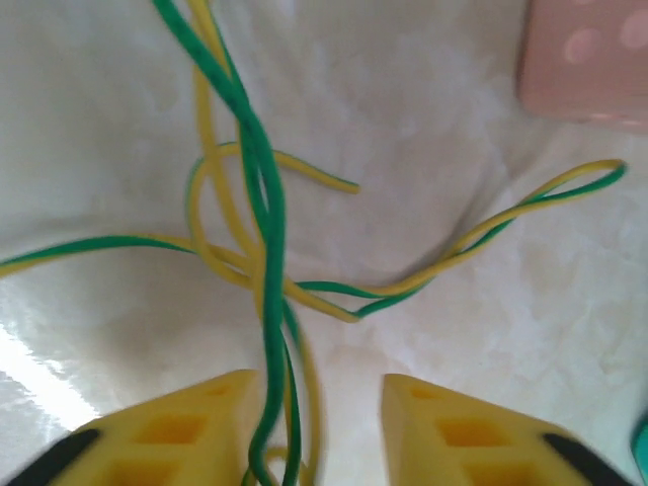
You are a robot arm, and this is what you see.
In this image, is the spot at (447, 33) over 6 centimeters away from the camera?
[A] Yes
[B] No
A

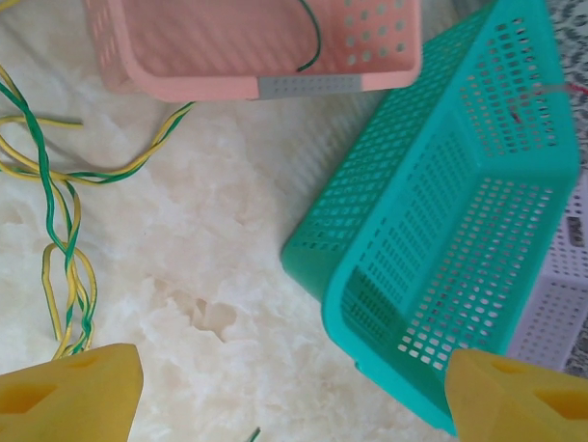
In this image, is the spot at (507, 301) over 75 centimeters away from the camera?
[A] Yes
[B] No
B

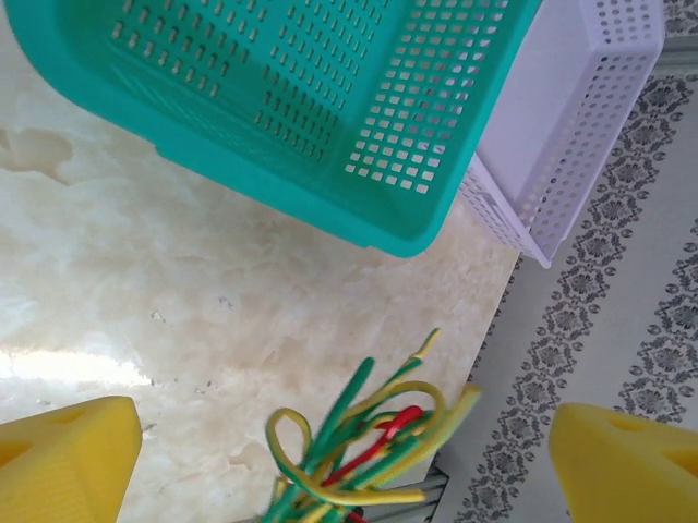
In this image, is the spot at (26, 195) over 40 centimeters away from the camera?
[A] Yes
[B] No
B

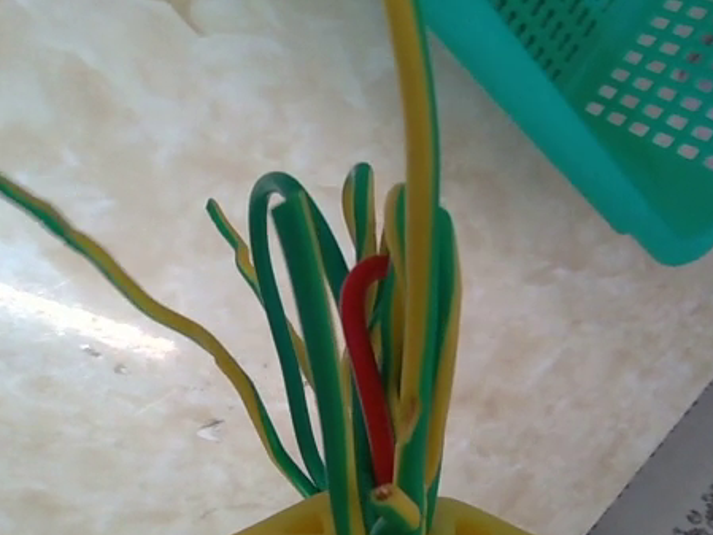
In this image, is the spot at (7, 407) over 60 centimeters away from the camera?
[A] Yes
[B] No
B

